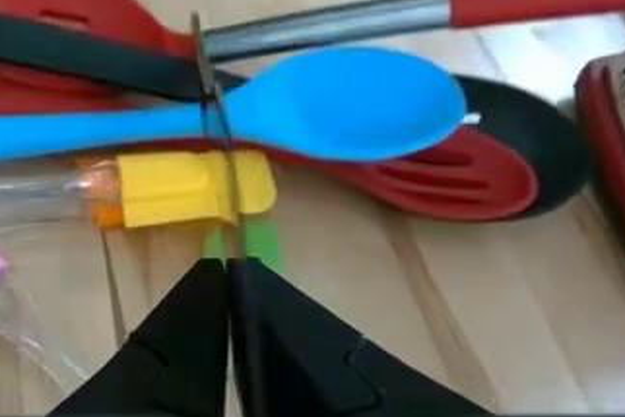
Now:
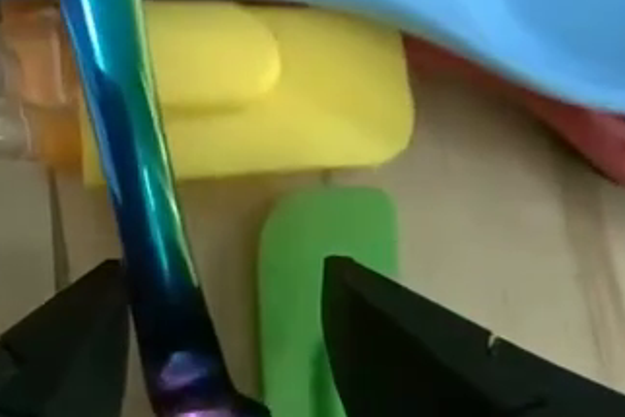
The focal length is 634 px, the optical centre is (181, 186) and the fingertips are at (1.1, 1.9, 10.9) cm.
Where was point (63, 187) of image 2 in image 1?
[108, 235]
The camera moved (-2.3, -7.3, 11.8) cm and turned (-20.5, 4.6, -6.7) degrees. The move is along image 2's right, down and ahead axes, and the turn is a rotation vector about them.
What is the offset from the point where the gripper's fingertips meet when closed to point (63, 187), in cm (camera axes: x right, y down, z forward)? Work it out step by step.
In image 1: (108, 235)
Lens distortion: small
With the camera's turn undone = (108, 235) rotated by (20.5, -4.6, 6.7) degrees = (60, -10)
Disparity in y = -10 − 187 = -197 px
Pixels from centre = -10 − 186 = -196 px
Depth = (focal length × move down − pixels from centre × move ahead) ÷ disparity = (634 × (-7.3) − (-196) × 11.8) ÷ (-197) = (-4628.2 − (-2312.8)) ÷ (-197) = -2315.4 ÷ (-197) = 11.8 cm
Right of the camera = (x − centre x) × depth ÷ focal length = (63 − 181) × 11.8 ÷ 634 = -2.2 cm
Down from the camera = (y − centre y) × depth ÷ focal length = (187 − 186) × 11.8 ÷ 634 = 0.0 cm
Offset = (right, down, depth) − fingertips = (-2.2, 0.0, 11.8) − (1.1, 1.9, 10.9) = (-3.3, -1.9, 0.9) cm
If I closed now, would that point be between the fingertips? maybe
